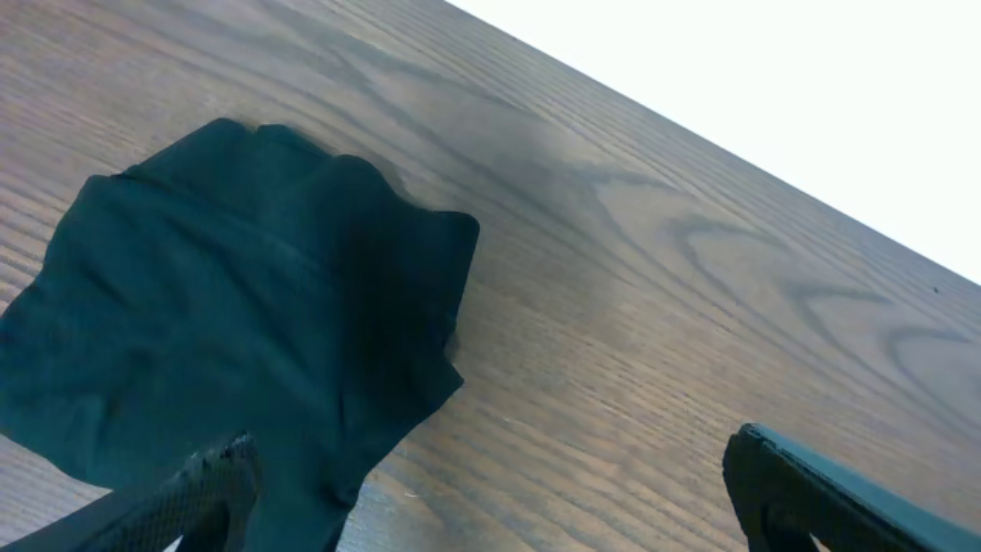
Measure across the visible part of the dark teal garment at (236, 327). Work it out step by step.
True size ≈ 19.6 cm
Edges: (55, 232), (417, 423)
Apparent size = √((417 − 55)² + (423 − 232)²) = 409 px
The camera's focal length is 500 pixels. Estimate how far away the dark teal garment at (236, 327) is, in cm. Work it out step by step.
Depth = focal length × true size ÷ apparent size = 500 × 19.6 ÷ 409 = 24.0 cm
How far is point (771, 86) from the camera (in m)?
0.358
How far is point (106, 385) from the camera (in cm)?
21.6
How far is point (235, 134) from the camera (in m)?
0.292
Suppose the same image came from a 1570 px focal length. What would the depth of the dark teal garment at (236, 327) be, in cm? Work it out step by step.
Depth = focal length × true size ÷ apparent size = 1570 × 19.6 ÷ 409 = 75.2 cm
